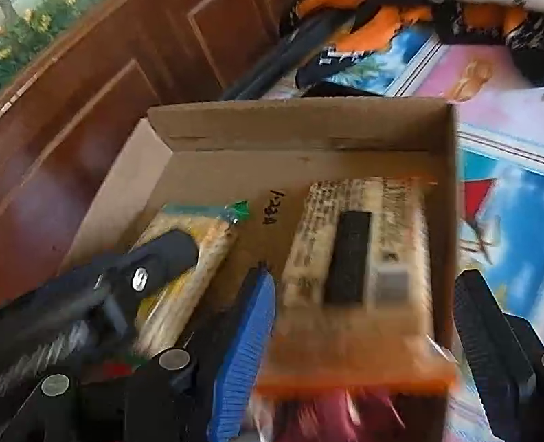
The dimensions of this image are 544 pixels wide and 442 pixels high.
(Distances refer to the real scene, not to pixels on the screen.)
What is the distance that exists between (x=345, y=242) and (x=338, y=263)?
0.041 ft

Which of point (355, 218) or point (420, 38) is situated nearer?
point (355, 218)

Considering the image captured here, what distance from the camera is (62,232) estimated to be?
91.8cm

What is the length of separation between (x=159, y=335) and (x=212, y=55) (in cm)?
104.2

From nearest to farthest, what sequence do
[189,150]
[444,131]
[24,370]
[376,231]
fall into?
[24,370] < [376,231] < [444,131] < [189,150]

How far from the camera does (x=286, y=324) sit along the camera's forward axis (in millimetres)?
142

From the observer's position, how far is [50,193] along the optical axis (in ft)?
2.846

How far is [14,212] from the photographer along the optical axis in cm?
80.8

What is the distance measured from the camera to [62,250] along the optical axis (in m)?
0.927

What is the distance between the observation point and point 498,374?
7.3cm

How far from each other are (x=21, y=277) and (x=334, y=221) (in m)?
0.925

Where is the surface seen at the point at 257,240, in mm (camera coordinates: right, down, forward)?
(-8, 11, 230)

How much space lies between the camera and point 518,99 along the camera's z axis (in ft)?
0.762

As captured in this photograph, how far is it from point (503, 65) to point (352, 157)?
14.0 cm

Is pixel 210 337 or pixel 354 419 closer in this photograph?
pixel 210 337

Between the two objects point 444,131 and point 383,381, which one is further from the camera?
point 444,131

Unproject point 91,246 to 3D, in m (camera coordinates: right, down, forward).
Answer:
(-0.112, 0.018, 0.245)

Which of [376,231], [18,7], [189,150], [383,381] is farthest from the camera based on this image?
[18,7]

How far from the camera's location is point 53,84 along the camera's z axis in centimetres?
78.9

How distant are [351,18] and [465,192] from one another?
0.223m

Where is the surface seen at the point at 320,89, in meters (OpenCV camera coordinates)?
(0.034, -0.095, 0.293)

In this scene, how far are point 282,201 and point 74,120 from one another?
800mm

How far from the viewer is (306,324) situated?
140 mm
